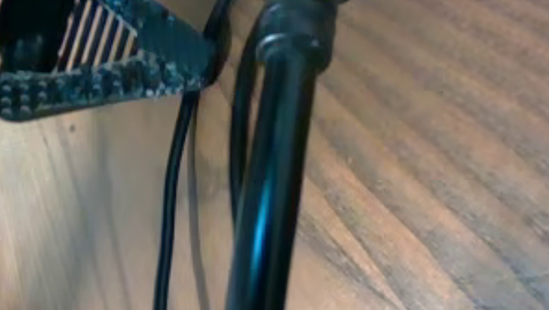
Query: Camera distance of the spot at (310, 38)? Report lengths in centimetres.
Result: That's 7.0 cm.
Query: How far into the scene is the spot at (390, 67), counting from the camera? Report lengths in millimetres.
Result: Looks like 146 mm.
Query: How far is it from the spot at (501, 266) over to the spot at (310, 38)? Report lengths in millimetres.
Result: Around 64 mm.
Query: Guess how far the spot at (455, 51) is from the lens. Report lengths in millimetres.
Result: Close to 134 mm.
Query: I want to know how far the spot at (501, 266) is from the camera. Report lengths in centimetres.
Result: 11.2 cm or so.
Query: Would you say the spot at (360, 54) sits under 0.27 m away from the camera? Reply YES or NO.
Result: YES
